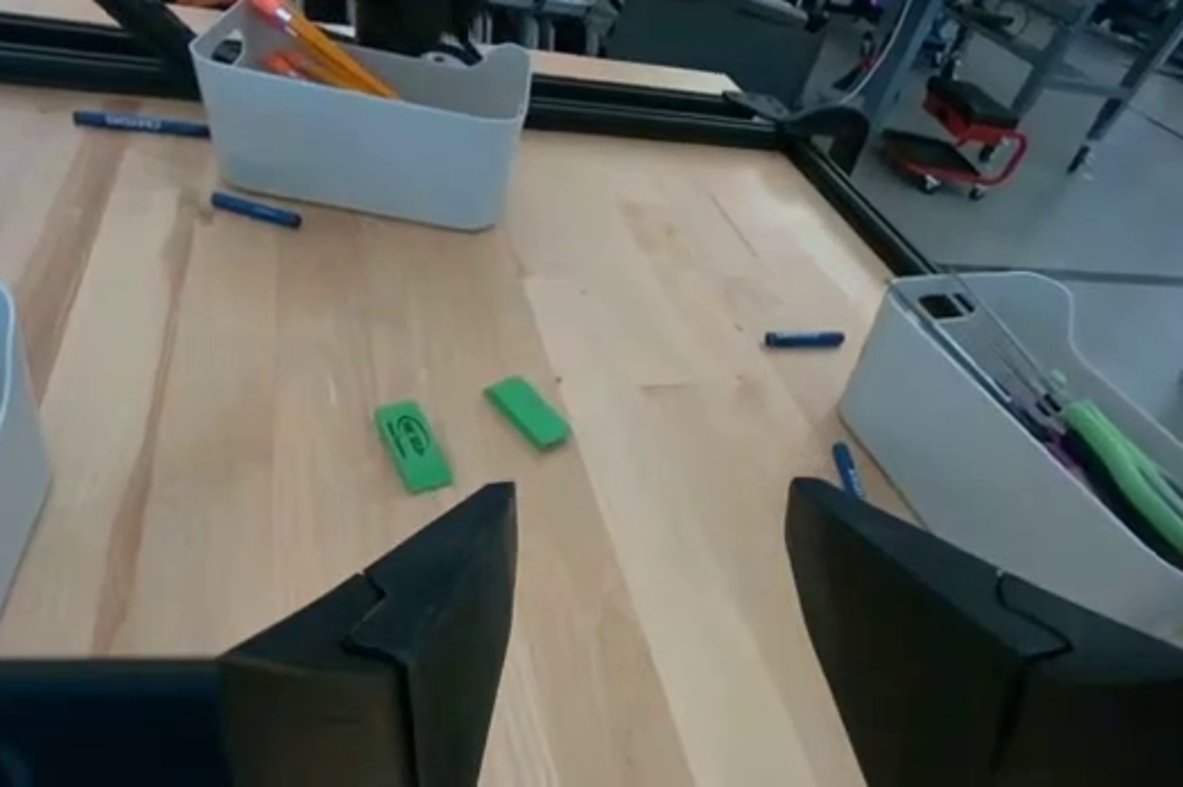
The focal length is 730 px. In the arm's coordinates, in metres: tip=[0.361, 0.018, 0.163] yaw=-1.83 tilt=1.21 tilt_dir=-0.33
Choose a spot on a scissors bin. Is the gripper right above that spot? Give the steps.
Scissors bin: pixel (1007, 446)
Where the gripper would land: below the picture
Error right in the picture ≈ 0.200 m
Error up in the picture ≈ 0.151 m
Picture right, in the arm's axes = (cos(yaw), sin(yaw)) = (cos(-1.83), sin(-1.83)) = (-0.256, -0.967)
Picture up, in the arm's axes = (-sin(yaw), cos(yaw)) = (0.967, -0.256)
Move = error right × picture right + error up × picture up = 0.200 × (-0.256, -0.967) + 0.151 × (0.967, -0.256) = (0.095, -0.232) m
Goal = tip + move = (0.361, 0.018) + (0.095, -0.232) = (0.456, -0.214) m
Distance to move = √(0.095² + (-0.232)²) = 0.251 m
Lined up (within 0.02 m)? 0.251 ≥ 0.02, so no
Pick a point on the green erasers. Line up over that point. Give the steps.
Green erasers: pixel (528, 414)
Where the gripper would land: below the picture
Error right in the picture ≈ -0.007 m
Error up in the picture ≈ 0.191 m
Picture right, in the arm's axes = (cos(yaw), sin(yaw)) = (cos(-1.83), sin(-1.83)) = (-0.256, -0.967)
Picture up, in the arm's axes = (-sin(yaw), cos(yaw)) = (0.967, -0.256)
Move = error right × picture right + error up × picture up = -0.007 × (-0.256, -0.967) + 0.191 × (0.967, -0.256) = (0.186, -0.042) m
Goal = tip + move = (0.361, 0.018) + (0.186, -0.042) = (0.547, -0.024) m
Distance to move = √(0.186² + (-0.042)²) = 0.191 m
Lined up before moving (within 0.02 m)? 0.191 ≥ 0.02, so no
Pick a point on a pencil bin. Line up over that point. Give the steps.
Pencil bin: pixel (374, 120)
Where the gripper would land: below the picture
Error right in the picture ≈ -0.115 m
Error up in the picture ≈ 0.345 m
Picture right, in the arm's axes = (cos(yaw), sin(yaw)) = (cos(-1.83), sin(-1.83)) = (-0.256, -0.967)
Picture up, in the arm's axes = (-sin(yaw), cos(yaw)) = (0.967, -0.256)
Move = error right × picture right + error up × picture up = -0.115 × (-0.256, -0.967) + 0.345 × (0.967, -0.256) = (0.363, 0.023) m
Goal = tip + move = (0.361, 0.018) + (0.363, 0.023) = (0.724, 0.041) m
Distance to move = √(0.363² + 0.023²) = 0.364 m
Lined up before moving (within 0.02 m)? 0.364 ≥ 0.02, so no
